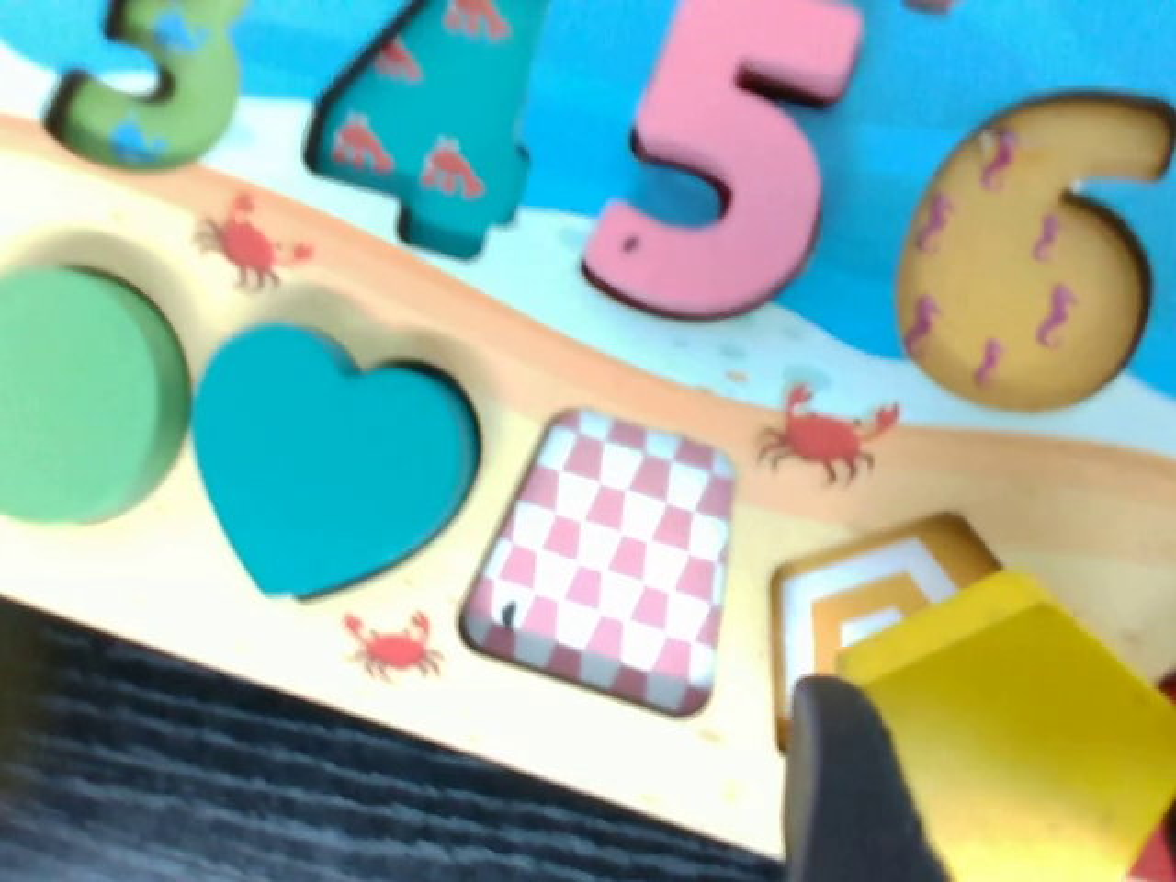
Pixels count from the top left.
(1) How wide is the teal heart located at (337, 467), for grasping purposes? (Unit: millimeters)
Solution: 24 millimeters
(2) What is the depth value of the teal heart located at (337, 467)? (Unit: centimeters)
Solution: 10 centimeters
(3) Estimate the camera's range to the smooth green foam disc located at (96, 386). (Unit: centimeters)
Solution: 10 centimeters
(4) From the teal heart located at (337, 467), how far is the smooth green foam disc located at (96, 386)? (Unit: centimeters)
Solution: 2 centimeters
